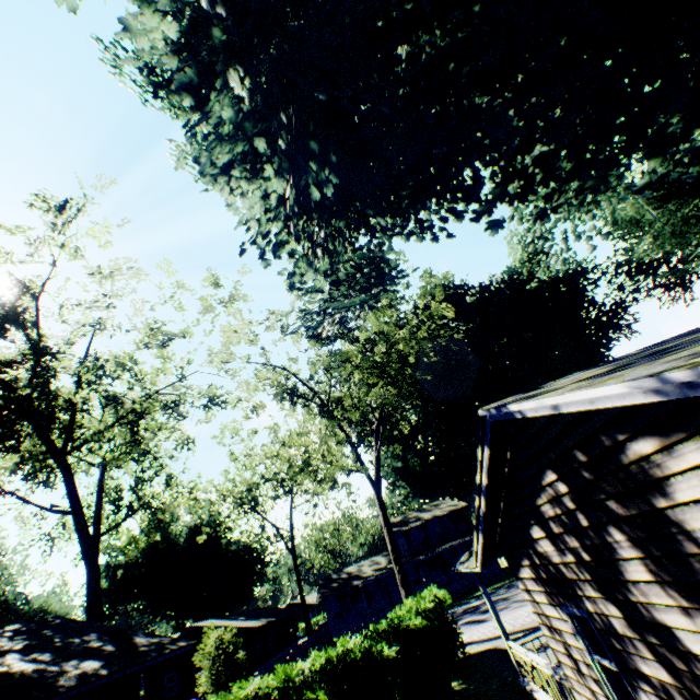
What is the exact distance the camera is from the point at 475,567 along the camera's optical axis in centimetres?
987

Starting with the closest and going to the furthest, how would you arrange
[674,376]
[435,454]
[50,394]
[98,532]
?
[674,376] < [50,394] < [98,532] < [435,454]

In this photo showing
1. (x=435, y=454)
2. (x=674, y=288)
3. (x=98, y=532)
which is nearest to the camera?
(x=98, y=532)

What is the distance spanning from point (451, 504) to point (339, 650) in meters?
33.1

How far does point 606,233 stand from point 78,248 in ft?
68.7

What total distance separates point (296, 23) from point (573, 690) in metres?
12.9

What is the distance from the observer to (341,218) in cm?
606

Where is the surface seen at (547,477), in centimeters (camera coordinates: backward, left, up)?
(-565, -319, -206)

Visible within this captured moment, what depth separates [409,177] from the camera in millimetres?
9062

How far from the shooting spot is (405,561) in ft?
132

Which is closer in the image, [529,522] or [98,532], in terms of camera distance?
[529,522]

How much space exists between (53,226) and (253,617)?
45099mm

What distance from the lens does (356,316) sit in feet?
34.1

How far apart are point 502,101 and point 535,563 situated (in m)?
9.00

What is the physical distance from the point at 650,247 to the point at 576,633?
3007 centimetres

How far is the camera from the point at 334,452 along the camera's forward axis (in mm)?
24188

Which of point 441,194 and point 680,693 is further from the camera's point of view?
point 441,194

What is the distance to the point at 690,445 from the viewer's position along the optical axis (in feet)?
10.2

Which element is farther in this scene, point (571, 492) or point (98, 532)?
point (98, 532)

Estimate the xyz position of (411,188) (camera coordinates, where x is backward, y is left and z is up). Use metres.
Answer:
(-8.32, -1.47, 3.84)

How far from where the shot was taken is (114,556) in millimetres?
54188

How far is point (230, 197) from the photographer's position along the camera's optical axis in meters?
6.07

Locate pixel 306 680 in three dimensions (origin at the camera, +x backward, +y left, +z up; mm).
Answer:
(-16734, 2066, -15819)
